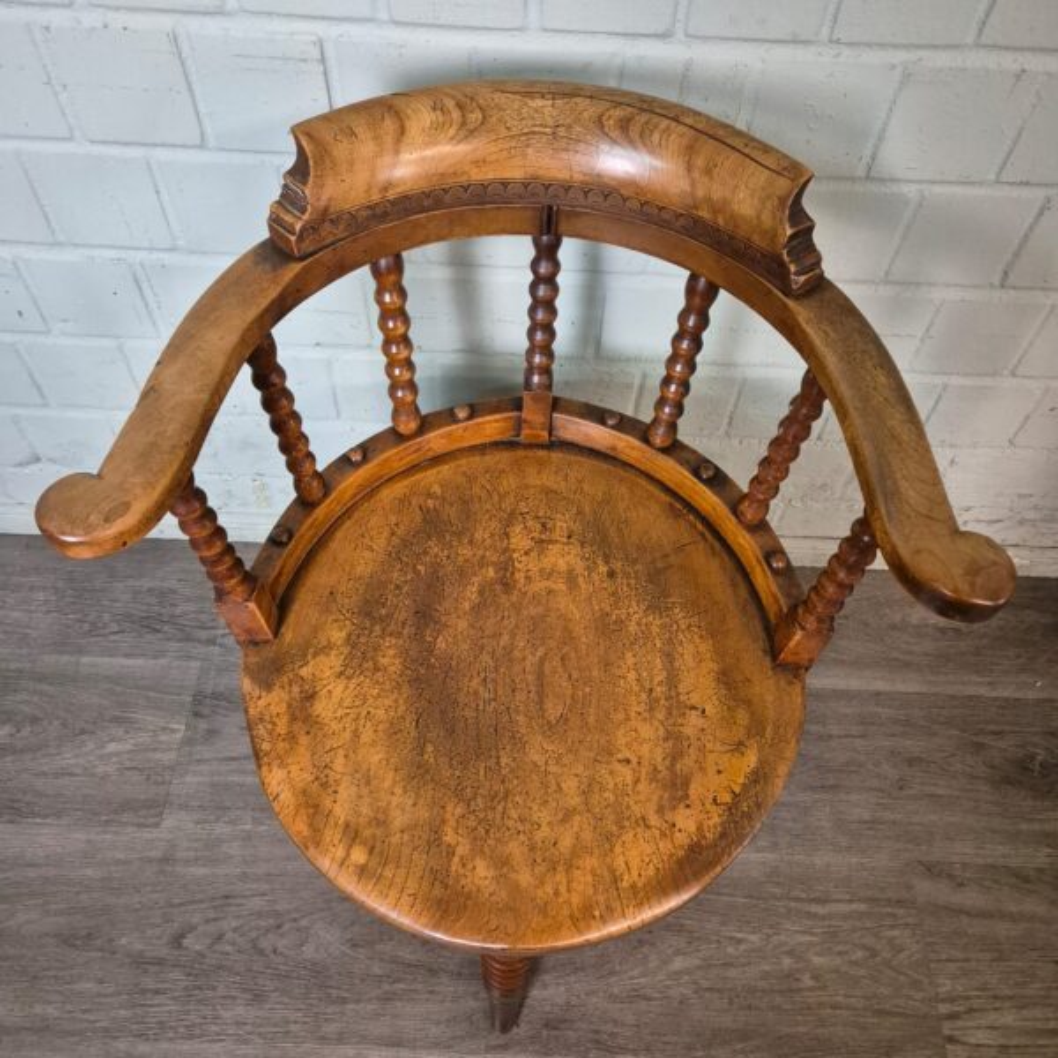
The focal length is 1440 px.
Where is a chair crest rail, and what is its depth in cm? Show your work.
Location: (551, 171)
Edge pixels: (302, 150), (804, 187)
Span in the image = √((804 - 302)² + (187 - 150)²) = 503 px
Physical span ≈ 34.7 cm
Distance from the camera = focal length × physical span / span in the image = 1440 × 34.7 / 503 = 99.3 cm
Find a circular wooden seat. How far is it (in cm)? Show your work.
Location: (519, 702)
Edge pixels: (249, 697), (799, 707)
Span in the image = √((799 - 249)² + (707 - 697)²) = 550 px
Physical span ≈ 39.6 cm
Distance from the camera = focal length × physical span / span in the image = 1440 × 39.6 / 550 = 103.7 cm
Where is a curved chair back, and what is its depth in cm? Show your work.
Location: (547, 201)
Edge pixels: (187, 314), (893, 364)
Span in the image = √((893 - 187)² + (364 - 314)²) = 708 px
Physical span ≈ 48.5 cm
Distance from the camera = focal length × physical span / span in the image = 1440 × 48.5 / 708 = 98.6 cm
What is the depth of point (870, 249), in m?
1.199
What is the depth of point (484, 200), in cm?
102.7
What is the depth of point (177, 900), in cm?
135.1
